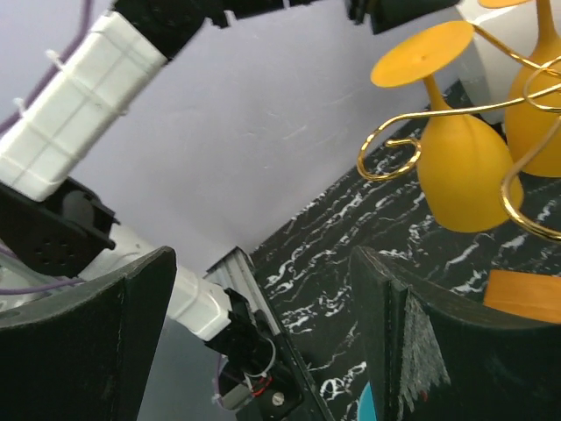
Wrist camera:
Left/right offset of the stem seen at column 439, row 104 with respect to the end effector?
right 142 millimeters
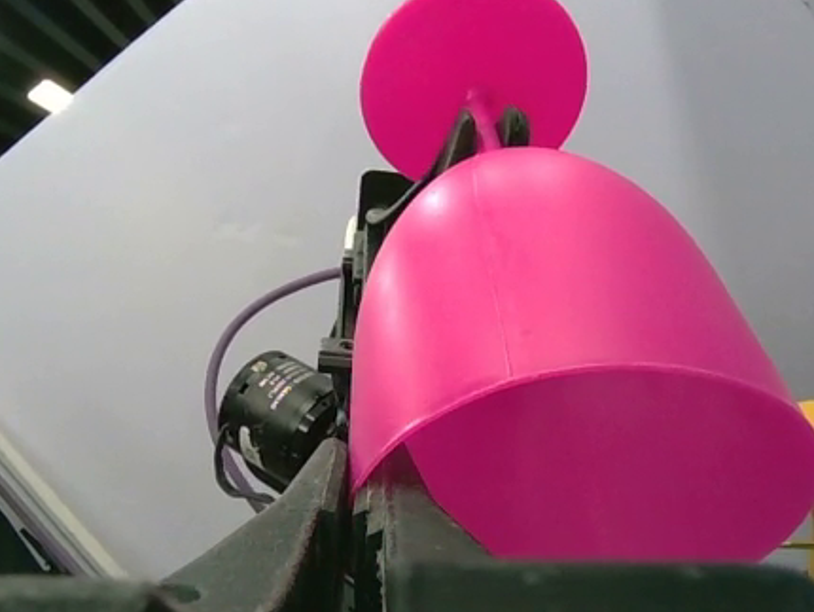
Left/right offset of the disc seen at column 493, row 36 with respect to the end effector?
right 41 millimeters
